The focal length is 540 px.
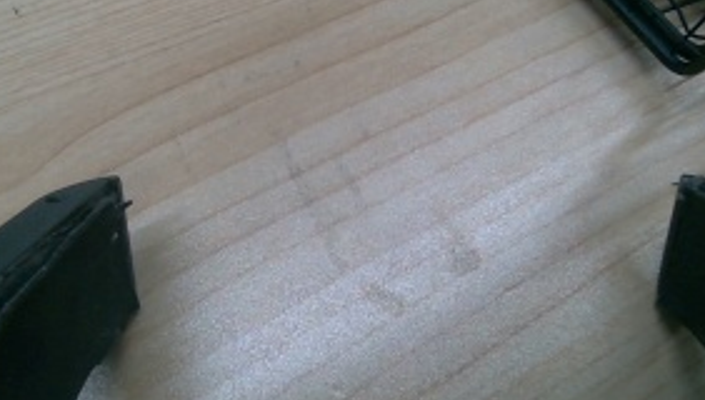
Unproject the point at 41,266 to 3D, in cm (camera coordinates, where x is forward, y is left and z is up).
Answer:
(6.3, 3.7, -0.8)

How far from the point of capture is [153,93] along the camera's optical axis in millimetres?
116

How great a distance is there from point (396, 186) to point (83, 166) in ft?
0.209

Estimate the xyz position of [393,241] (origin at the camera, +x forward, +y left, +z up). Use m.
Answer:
(0.103, -0.008, -0.008)

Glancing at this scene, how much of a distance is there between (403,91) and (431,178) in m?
0.021

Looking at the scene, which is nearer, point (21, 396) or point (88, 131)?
point (21, 396)

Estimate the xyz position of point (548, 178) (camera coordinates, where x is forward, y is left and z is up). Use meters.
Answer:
(0.109, -0.039, 0.004)

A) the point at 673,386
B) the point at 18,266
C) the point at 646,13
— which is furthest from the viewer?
the point at 646,13

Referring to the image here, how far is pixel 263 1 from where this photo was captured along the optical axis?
0.415 ft

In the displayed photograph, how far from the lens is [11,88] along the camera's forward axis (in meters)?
0.116

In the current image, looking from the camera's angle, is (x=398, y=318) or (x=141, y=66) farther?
(x=141, y=66)

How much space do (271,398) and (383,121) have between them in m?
0.058

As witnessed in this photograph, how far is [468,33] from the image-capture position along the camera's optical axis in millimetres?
123

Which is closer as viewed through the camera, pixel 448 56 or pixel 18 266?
pixel 18 266

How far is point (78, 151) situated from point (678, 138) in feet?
0.407

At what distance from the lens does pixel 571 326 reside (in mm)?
97

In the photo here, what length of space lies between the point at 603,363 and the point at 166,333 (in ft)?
0.248

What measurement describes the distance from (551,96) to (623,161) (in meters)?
0.020

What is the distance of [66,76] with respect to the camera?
0.118 meters

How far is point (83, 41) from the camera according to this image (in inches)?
4.78

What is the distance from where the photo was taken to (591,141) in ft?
0.367

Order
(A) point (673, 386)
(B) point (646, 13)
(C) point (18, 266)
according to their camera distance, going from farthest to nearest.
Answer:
(B) point (646, 13)
(A) point (673, 386)
(C) point (18, 266)

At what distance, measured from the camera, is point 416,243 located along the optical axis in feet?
0.338
